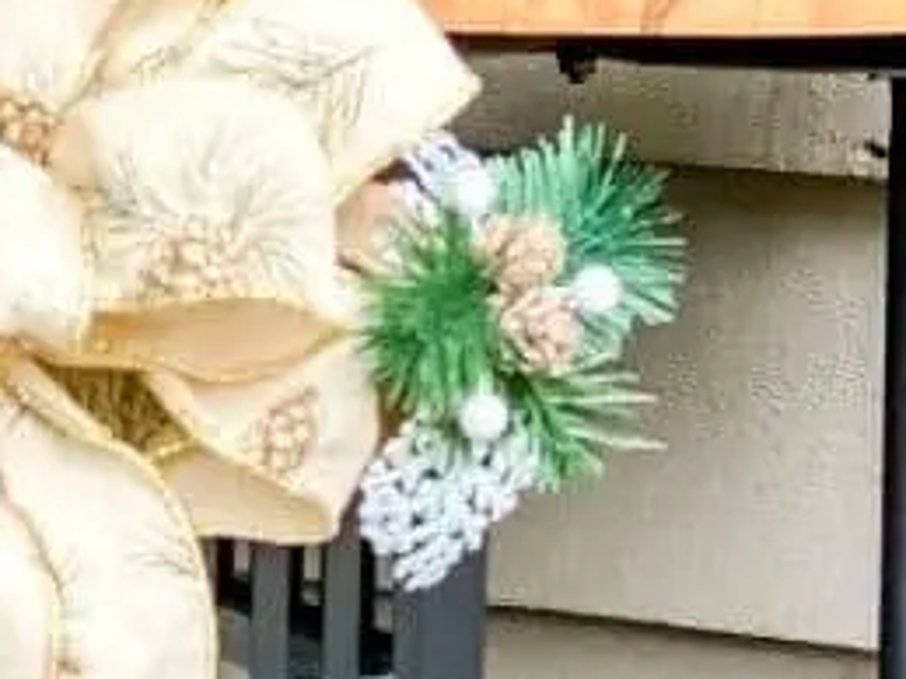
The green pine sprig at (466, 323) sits 1.4 metres from the camera.
